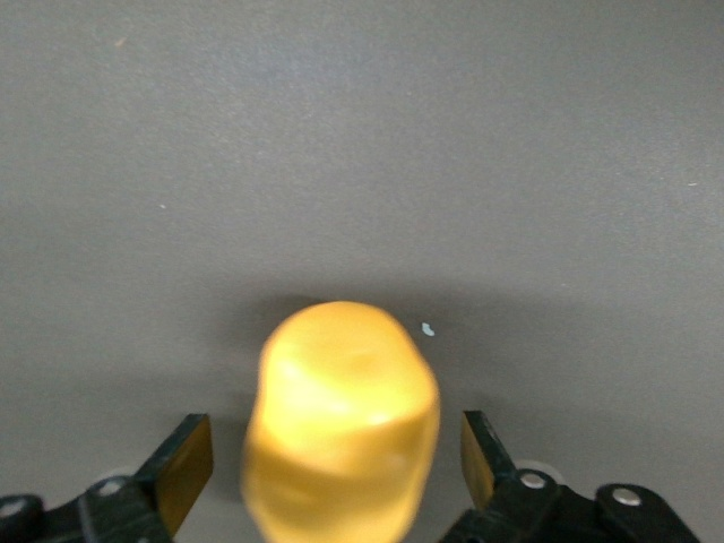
> Fingertips: closer than 2 in to the potato at x=341, y=423? Yes or no?
Yes
